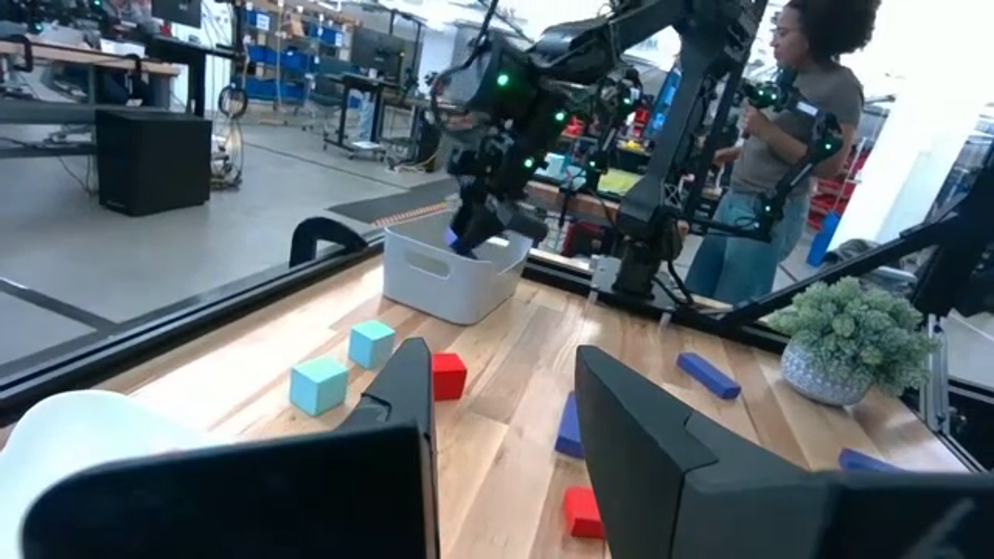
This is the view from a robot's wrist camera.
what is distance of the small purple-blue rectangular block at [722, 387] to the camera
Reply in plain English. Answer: The distance from the camera to the small purple-blue rectangular block at [722, 387] is 54.1 centimetres.
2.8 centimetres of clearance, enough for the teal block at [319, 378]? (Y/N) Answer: N.
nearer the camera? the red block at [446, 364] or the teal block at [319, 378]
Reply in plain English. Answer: Of the two, the red block at [446, 364] and the teal block at [319, 378], the one nearest the camera is the teal block.
